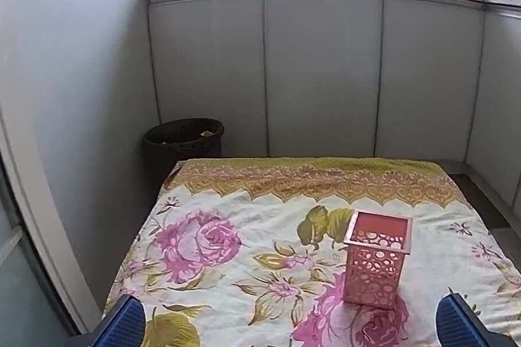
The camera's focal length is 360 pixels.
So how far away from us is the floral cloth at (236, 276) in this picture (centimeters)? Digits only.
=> 50.3
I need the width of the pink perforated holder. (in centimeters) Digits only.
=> 6.8
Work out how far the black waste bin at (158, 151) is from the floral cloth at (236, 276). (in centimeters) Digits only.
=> 63.9
